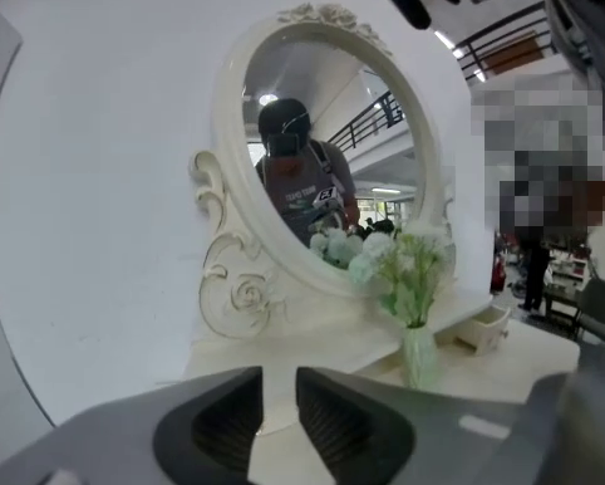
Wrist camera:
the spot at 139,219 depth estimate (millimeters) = 223
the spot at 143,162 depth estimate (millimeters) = 222
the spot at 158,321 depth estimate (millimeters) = 231
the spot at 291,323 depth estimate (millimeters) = 311
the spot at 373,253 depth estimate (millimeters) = 260
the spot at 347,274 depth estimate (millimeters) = 330
